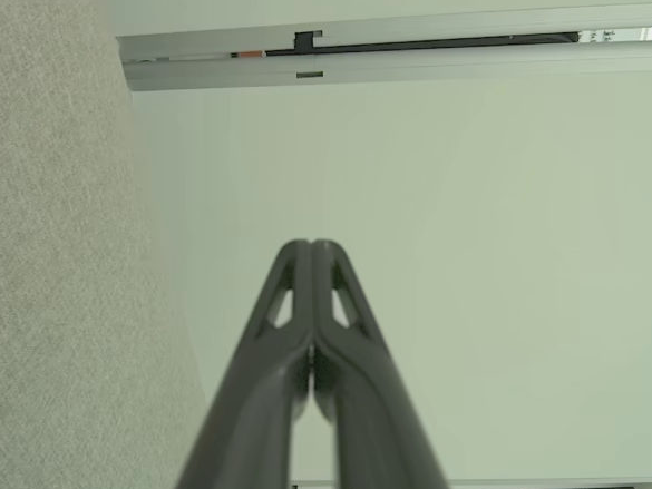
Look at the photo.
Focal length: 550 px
Estimate the camera's range to point (592, 419). Answer in cm. Round it. Number only. 114
Looking at this photo, would you say point (574, 50) is nearer to the camera than point (94, 253)? Nope.
Find the depth of point (416, 103). Answer in cm. Round it. Number only. 74
Check whether the distance from the camera to point (142, 204) exceeds 20 cm. Yep.
what depth is point (2, 363) at
Answer in cm. Round it. Number only. 22
What is the distance between the camera and point (386, 88), in cm? Round it. Number only. 73
How far are point (574, 50) and point (94, 253) from each other, in cm? Round it. Number only. 65
